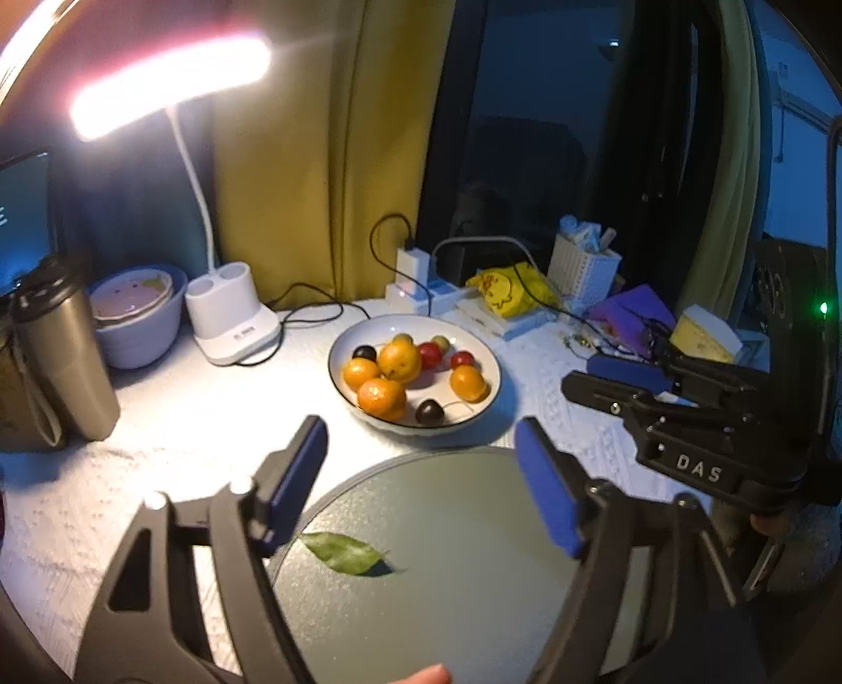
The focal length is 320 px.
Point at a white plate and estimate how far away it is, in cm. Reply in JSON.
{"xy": [378, 331], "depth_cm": 37.9}
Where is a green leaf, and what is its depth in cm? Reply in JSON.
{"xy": [343, 554], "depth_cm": 18.1}
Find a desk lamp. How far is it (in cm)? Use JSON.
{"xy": [235, 329], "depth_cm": 34.7}
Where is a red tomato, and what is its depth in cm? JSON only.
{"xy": [463, 357], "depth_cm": 34.6}
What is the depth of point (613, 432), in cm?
30.8
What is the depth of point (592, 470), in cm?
26.5
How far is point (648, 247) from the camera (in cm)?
85.2
